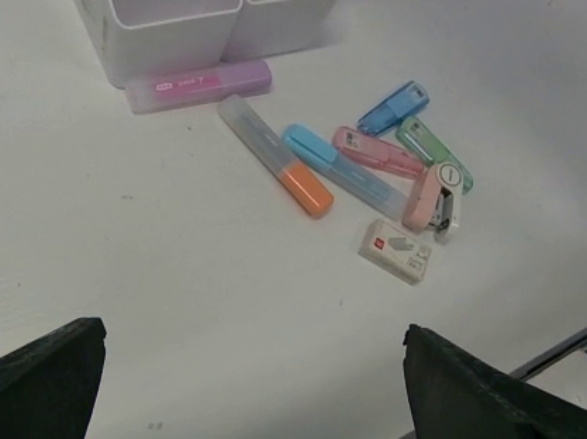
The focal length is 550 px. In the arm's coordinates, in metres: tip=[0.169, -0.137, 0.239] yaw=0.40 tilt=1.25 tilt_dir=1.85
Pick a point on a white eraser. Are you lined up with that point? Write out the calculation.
White eraser: at (393, 249)
Where the gripper would land if lowered vertically: (142, 412)
Error right in the picture ≈ 0.181 m
Error up in the picture ≈ 0.132 m
Picture right, in the arm's axes = (cos(yaw), sin(yaw)) = (cos(0.40), sin(0.40)) = (0.921, 0.389)
Picture up, in the arm's axes = (-sin(yaw), cos(yaw)) = (-0.389, 0.921)
Move = error right × picture right + error up × picture up = 0.181 × (0.921, 0.389) + 0.132 × (-0.389, 0.921) = (0.115, 0.192) m
Target = tip + move = (0.169, -0.137) + (0.115, 0.192) = (0.284, 0.055) m
Distance to move = √(0.115² + 0.192²) = 0.224 m
Lined up (within 0.02 m)? 0.224 ≥ 0.02, so no
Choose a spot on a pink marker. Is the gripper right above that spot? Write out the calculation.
Pink marker: at (249, 78)
Where the gripper would land if lowered vertically: (142, 412)
Error right in the picture ≈ 0.058 m
Error up in the picture ≈ 0.261 m
Picture right, in the arm's axes = (cos(yaw), sin(yaw)) = (cos(0.40), sin(0.40)) = (0.921, 0.389)
Picture up, in the arm's axes = (-sin(yaw), cos(yaw)) = (-0.389, 0.921)
Move = error right × picture right + error up × picture up = 0.058 × (0.921, 0.389) + 0.261 × (-0.389, 0.921) = (-0.048, 0.263) m
Target = tip + move = (0.169, -0.137) + (-0.048, 0.263) = (0.121, 0.126) m
Distance to move = √((-0.048)² + 0.263²) = 0.267 m
Lined up (within 0.02 m)? 0.267 ≥ 0.02, so no
